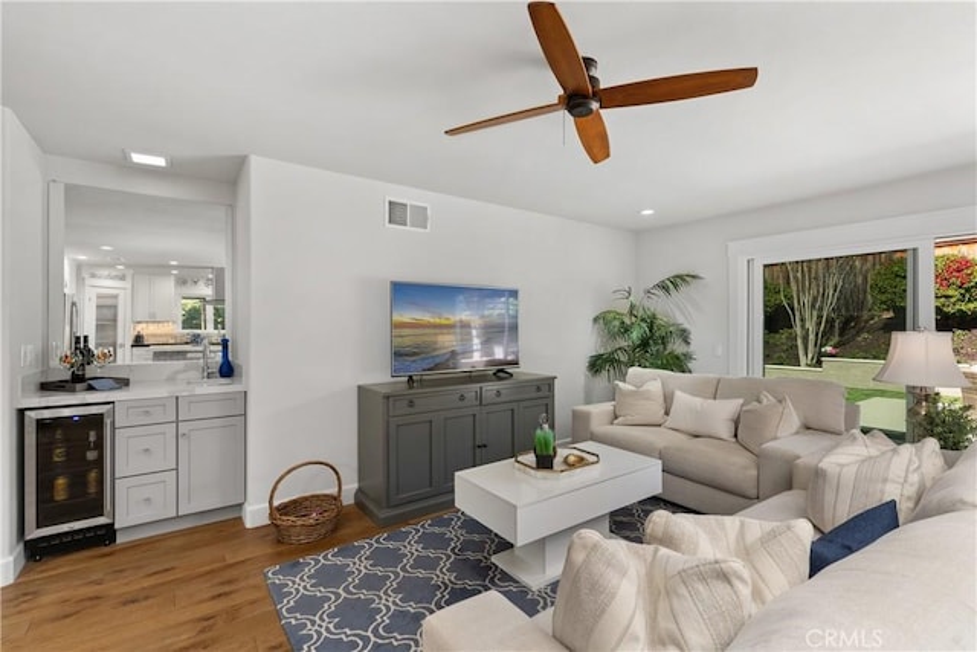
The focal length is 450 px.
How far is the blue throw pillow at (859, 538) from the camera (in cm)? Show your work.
Endpoints: (809, 559), (897, 509)
True size ~ 26.5 cm
Size in the image = sqrt((897 - 809)**2 + (559 - 509)**2) = 101 px
Distance = focal length * true size / size in the image = 450 * 26.5 / 101 = 118.1 cm
